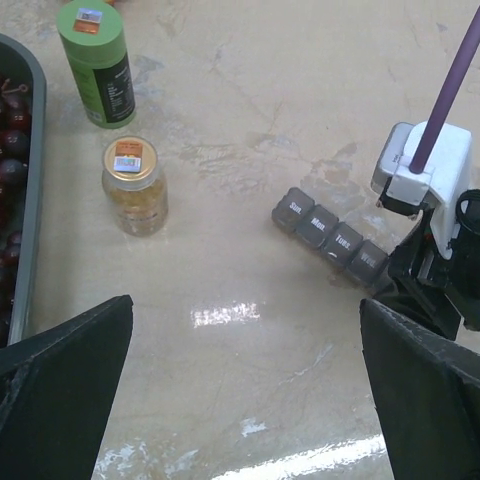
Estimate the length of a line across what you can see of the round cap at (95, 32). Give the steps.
Actual span ≈ 4.7 cm
Opposite edges: (59, 32), (123, 32)
Span in the image = 123 − 59 = 64 px
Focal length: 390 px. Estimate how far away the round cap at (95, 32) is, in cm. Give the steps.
Distance = focal length × actual span / span in the image = 390 × 4.7 / 64 = 28.6 cm
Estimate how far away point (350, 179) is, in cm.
43.0
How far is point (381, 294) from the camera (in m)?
0.331
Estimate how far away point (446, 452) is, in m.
0.079
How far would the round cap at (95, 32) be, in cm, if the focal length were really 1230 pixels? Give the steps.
Distance = focal length × actual span / span in the image = 1230 × 4.7 / 64 = 90.3 cm
